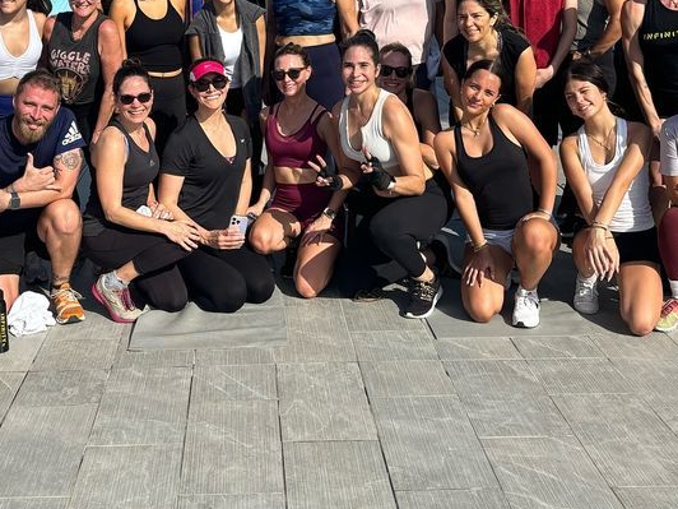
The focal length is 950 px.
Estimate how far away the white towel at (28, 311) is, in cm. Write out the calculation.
Edges: (7, 319), (55, 319)
Actual size ~ 21.9 cm
Size in the image = 55 - 7 = 48 px
Depth = focal length * actual size / size in the image = 950 * 21.9 / 48 = 433.4 cm
